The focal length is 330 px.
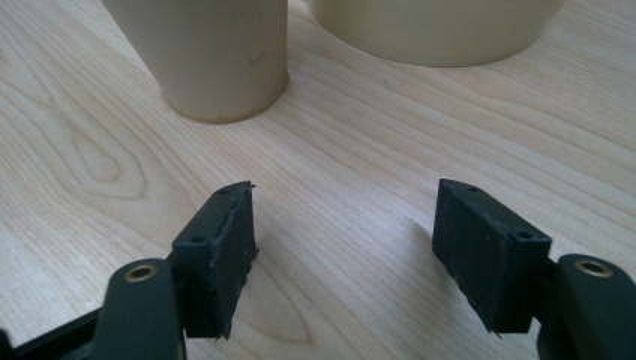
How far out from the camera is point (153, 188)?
0.118 m

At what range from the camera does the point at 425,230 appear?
0.362 ft

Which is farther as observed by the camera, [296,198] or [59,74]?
[59,74]

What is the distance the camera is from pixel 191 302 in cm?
6.0

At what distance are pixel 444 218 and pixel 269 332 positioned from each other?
2.31 inches

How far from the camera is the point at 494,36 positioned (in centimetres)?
13.9

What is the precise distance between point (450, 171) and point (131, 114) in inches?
5.18

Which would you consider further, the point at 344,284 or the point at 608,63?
the point at 608,63

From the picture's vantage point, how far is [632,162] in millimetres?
124

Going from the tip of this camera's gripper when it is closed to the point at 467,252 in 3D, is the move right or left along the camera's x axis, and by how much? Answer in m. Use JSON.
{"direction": "right", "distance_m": 0.026}

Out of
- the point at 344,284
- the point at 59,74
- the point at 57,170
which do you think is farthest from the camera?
the point at 59,74

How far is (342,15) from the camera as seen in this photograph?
152 mm

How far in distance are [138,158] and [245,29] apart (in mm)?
64

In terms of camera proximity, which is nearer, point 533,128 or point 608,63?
point 533,128

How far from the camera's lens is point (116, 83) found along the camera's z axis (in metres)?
0.146

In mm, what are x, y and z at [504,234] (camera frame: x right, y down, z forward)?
(36, 10, 62)

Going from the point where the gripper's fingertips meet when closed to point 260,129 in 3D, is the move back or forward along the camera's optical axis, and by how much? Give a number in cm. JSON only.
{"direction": "forward", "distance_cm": 2.0}

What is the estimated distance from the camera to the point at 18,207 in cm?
11.4

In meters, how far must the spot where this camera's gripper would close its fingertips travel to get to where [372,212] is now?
0.012

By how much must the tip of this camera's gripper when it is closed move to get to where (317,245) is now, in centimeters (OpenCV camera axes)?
(-0.9, 1.5, -0.5)

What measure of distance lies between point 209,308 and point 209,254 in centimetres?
1.1

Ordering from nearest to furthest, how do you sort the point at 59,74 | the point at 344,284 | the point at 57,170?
1. the point at 344,284
2. the point at 57,170
3. the point at 59,74

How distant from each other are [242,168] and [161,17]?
0.055 m

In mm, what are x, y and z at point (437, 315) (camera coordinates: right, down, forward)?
(35, 40, 96)

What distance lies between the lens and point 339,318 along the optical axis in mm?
96

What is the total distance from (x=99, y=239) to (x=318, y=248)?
7.3 centimetres

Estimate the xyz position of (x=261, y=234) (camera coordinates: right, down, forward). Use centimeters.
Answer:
(-1.9, 1.8, 10.9)
